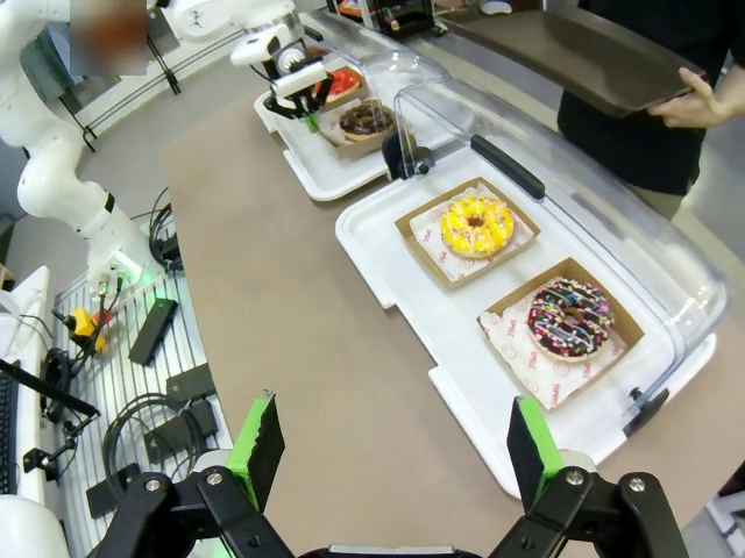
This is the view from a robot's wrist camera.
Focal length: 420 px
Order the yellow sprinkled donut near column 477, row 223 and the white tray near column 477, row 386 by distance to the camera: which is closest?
the white tray
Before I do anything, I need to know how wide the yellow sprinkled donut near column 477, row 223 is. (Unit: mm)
93 millimeters
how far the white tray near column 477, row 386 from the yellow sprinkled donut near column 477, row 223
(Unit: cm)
20.9 centimeters
